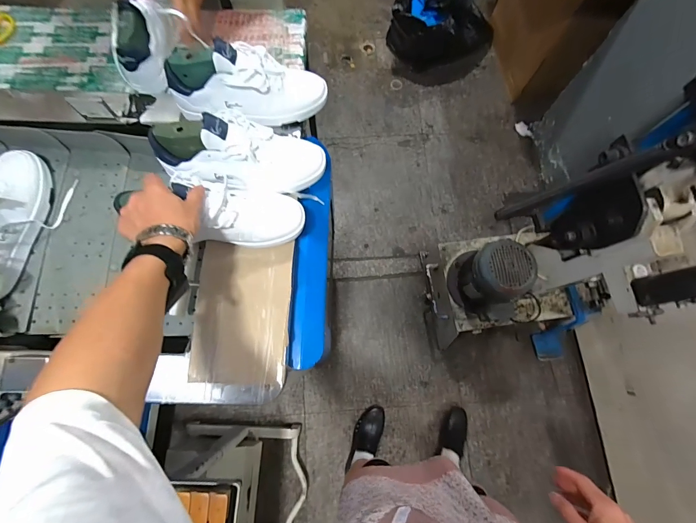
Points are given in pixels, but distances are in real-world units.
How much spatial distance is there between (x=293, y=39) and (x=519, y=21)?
124.0cm

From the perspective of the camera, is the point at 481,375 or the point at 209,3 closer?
the point at 209,3

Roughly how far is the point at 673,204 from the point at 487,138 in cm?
104.9

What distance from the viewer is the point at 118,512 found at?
194 mm

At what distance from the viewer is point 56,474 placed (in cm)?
19.5

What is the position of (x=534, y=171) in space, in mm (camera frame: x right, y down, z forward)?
(864, -414, 1518)

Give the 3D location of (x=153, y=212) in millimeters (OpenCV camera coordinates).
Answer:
(-247, -63, 417)

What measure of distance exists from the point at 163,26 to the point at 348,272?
95.7 centimetres

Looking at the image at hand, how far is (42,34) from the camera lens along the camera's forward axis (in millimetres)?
794

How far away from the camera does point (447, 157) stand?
150.7cm

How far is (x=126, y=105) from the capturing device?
2.168ft

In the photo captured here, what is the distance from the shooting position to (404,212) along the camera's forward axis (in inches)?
57.08

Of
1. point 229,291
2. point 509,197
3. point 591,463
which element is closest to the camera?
point 229,291

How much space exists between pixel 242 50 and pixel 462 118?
1.306 metres

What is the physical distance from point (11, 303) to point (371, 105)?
1476 millimetres

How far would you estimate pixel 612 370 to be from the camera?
1.136 meters

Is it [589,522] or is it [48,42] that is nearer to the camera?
[589,522]

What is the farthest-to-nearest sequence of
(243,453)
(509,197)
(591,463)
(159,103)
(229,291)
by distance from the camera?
(509,197) → (591,463) → (243,453) → (159,103) → (229,291)

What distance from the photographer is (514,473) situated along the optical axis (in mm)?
1180

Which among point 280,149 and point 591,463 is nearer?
point 280,149

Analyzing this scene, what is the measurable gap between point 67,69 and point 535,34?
5.584 feet

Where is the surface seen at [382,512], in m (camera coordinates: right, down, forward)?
(0.054, 0.398, 0.520)

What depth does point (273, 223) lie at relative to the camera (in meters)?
0.563
